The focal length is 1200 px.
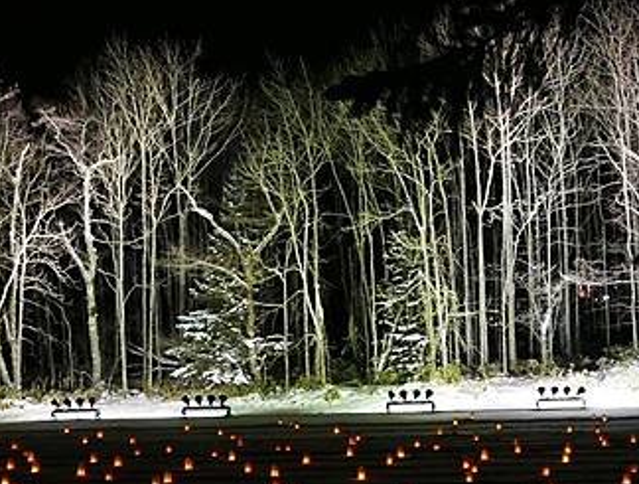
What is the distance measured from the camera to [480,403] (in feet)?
118

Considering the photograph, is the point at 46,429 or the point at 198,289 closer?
the point at 46,429

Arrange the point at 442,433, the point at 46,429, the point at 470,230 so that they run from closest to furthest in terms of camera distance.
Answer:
the point at 442,433 → the point at 46,429 → the point at 470,230

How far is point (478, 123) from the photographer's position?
4263 cm

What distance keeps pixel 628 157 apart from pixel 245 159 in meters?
14.9

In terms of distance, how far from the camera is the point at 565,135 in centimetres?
4216

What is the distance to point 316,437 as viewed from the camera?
26.5 meters

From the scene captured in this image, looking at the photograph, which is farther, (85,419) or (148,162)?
(148,162)

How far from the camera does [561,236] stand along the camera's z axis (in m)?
49.2

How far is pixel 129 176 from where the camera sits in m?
48.2

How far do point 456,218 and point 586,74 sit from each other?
399 inches

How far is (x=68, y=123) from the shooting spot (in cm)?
4495

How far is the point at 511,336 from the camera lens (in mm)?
40241

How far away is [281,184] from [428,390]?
12203 mm

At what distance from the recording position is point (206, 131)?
47.1 m

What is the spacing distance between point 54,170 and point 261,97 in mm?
9157

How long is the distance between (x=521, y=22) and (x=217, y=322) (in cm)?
3991

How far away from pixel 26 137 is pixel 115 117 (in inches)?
155

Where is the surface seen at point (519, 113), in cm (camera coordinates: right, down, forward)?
(691, -443, 4157)

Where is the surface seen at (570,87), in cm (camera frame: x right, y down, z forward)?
(950, -581, 4552)

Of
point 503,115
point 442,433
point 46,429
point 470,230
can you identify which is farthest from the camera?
point 470,230

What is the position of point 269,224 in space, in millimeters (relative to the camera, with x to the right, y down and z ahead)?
(-1896, -669, 45346)
